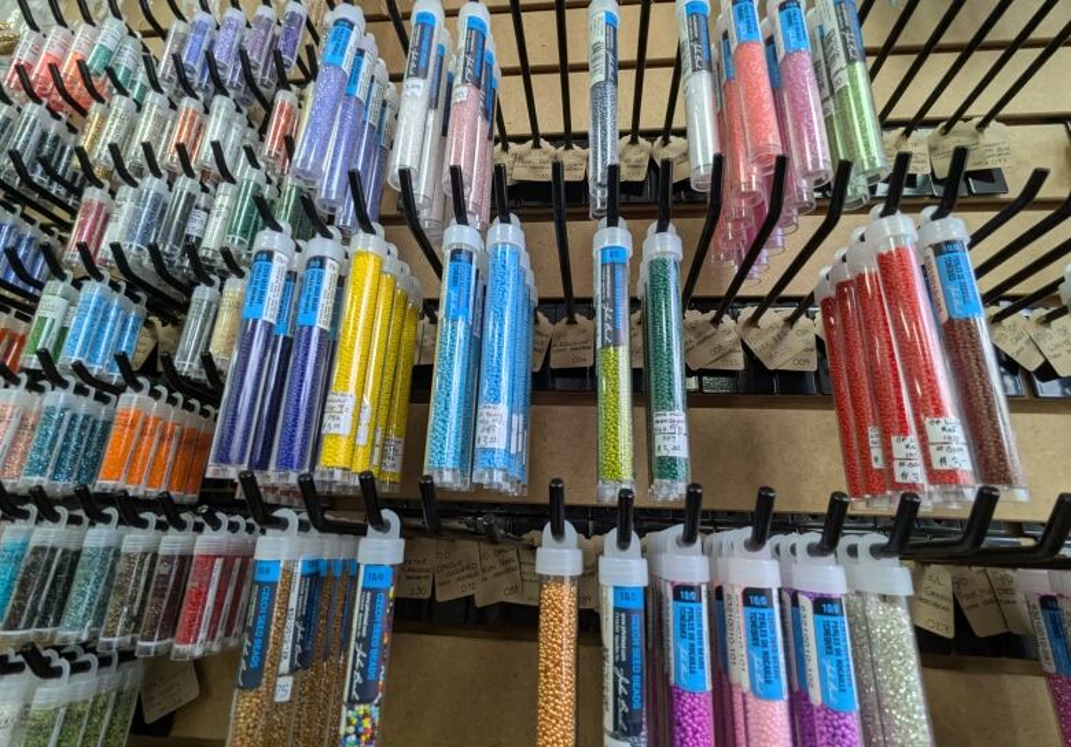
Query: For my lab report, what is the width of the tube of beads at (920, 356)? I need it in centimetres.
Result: roughly 1.9 centimetres
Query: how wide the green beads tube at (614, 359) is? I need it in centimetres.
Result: roughly 1.7 centimetres
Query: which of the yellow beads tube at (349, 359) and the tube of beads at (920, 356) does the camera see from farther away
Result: the yellow beads tube
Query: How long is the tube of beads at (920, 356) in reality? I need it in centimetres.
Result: roughly 13.8 centimetres
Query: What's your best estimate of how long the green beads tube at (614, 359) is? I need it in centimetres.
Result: roughly 14.6 centimetres
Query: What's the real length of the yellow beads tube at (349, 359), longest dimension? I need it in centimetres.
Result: roughly 13.5 centimetres
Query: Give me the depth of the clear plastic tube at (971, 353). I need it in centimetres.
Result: roughly 27.7 centimetres
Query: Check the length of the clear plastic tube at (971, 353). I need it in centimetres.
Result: roughly 13.7 centimetres
